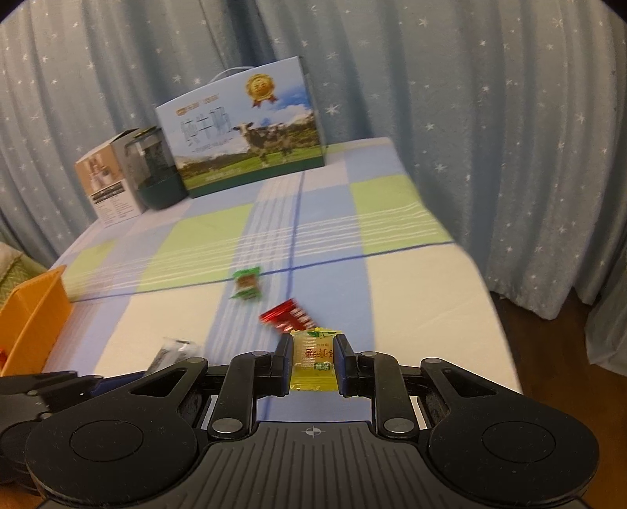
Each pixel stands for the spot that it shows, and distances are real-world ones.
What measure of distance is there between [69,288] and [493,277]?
4.208ft

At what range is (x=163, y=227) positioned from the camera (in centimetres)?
46.1

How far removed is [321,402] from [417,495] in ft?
0.506

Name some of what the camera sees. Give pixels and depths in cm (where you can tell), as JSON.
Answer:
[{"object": "cow-print box", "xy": [250, 125], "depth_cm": 44.2}, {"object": "orange bin", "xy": [34, 316]}, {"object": "yellow sweet", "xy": [314, 361], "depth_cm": 12.7}, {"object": "dark appliance", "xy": [157, 171], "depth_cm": 49.8}, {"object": "small carton", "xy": [106, 180], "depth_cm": 50.1}]

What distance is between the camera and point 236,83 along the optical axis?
39.5cm

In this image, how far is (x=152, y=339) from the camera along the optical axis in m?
0.263

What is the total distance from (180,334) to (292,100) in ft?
1.248

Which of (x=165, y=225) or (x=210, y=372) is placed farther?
(x=165, y=225)

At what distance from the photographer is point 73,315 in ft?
1.090

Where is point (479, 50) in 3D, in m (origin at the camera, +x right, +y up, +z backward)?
(0.398, 0.529, -0.465)

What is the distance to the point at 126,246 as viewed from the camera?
448 millimetres

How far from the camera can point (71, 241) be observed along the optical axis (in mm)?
938

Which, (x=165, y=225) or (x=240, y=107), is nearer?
(x=240, y=107)

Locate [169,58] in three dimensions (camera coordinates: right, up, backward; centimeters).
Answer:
(-38.0, 56.3, -55.6)

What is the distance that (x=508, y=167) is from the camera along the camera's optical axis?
2.257 feet

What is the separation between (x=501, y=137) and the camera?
626mm

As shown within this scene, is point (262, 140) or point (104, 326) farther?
point (262, 140)

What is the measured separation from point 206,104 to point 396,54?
1.366ft
